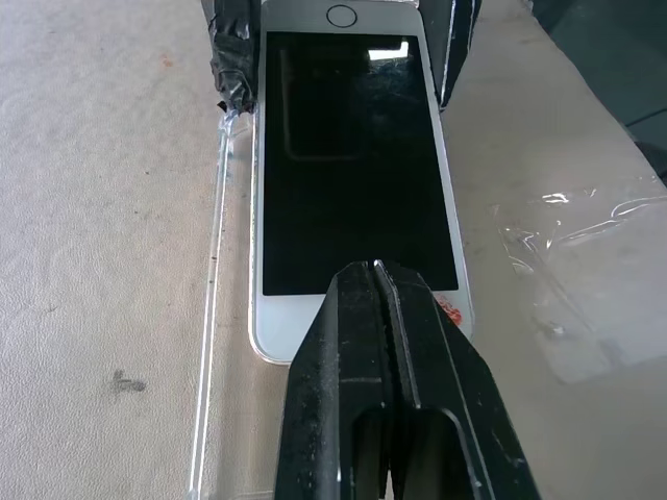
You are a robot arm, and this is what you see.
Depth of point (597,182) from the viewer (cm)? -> It's 13.7 centimetres away.
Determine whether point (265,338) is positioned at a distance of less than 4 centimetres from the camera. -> no
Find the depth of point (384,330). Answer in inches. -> Its depth is about 2.7 inches.
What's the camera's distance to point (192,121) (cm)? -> It's roughly 14.1 centimetres from the lens.
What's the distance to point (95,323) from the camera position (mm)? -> The camera is 105 millimetres from point (95,323).
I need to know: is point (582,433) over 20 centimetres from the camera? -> no
